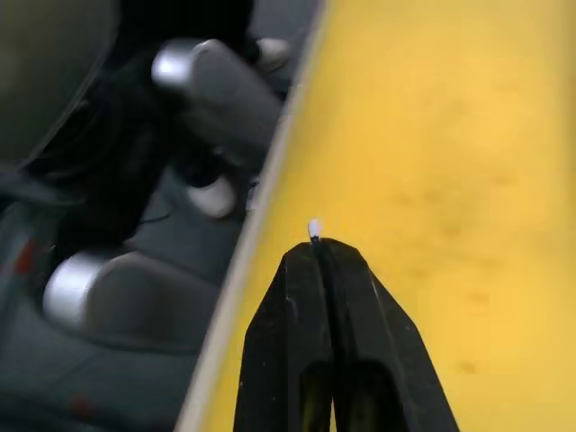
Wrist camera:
From the camera, how far is the spot at (344, 371)?
6.2 cm.
How far from the spot at (67, 287) is the spot at (66, 167)?
9.8 cm.
How far away from the viewer does the spot at (193, 71) sit?
34.2 cm.
Check which of the spot at (67, 287) and the spot at (448, 211) is farther from the camera.
The spot at (67, 287).
